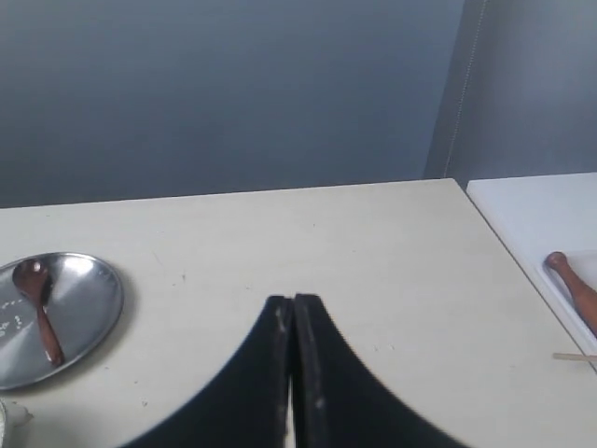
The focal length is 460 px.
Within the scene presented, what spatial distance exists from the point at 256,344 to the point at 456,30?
0.964 metres

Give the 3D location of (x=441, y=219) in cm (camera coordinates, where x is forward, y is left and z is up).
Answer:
(69.1, -21.7, -2.2)

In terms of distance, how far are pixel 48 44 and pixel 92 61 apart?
7.1 cm

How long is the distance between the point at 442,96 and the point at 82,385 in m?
0.867

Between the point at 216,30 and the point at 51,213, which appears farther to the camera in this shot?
the point at 216,30

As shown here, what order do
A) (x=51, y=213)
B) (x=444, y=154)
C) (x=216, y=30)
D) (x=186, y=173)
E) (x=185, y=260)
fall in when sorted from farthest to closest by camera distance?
(x=444, y=154), (x=186, y=173), (x=216, y=30), (x=51, y=213), (x=185, y=260)

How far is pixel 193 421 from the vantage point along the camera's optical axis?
0.211ft

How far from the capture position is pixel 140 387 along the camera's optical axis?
472mm

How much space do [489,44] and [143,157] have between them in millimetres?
738

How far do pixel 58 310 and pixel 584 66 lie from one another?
1.021 metres

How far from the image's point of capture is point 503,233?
2.153 ft

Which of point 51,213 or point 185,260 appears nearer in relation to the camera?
point 185,260

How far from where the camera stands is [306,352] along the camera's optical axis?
3.48 inches

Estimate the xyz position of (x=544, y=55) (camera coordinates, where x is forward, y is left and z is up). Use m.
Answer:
(0.928, -0.494, 0.299)

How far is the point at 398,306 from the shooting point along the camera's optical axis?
22.01 inches

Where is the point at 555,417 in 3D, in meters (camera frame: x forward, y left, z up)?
(0.452, -0.252, -0.207)

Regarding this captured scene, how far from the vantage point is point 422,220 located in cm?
68.9

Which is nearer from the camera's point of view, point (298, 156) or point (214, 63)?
point (214, 63)

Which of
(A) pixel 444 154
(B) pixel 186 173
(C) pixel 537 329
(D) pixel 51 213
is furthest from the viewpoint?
(A) pixel 444 154

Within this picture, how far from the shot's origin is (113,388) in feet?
1.545

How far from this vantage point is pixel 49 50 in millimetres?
805

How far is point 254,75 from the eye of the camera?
0.897m

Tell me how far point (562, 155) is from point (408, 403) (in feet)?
2.639
